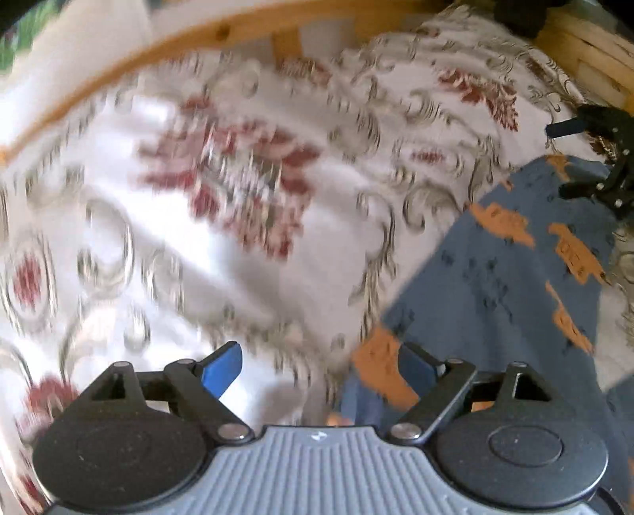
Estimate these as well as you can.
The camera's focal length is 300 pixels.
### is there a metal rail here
no

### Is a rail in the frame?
yes

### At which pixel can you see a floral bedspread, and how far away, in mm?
(238, 190), 226 mm

